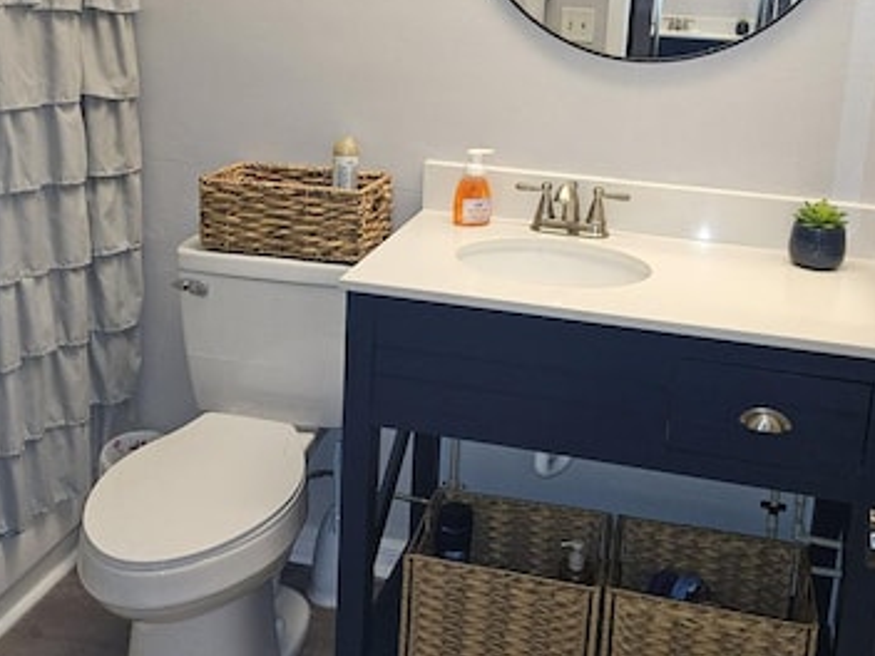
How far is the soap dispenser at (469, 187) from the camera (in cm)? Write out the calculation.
Endpoints: (472, 149), (472, 226)
Real size ≈ 15.9 cm
Apparent size = 226 - 149 = 77 px
Focal length ≈ 1010 px
Depth = focal length · real size / apparent size = 1010 · 15.9 / 77 = 208.6 cm
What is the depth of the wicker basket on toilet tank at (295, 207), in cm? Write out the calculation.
Endpoints: (198, 206), (392, 220)
Real size ≈ 38.8 cm
Apparent size = √((392 - 198)² + (220 - 206)²) = 195 px
Depth = focal length · real size / apparent size = 1010 · 38.8 / 195 = 201.0 cm
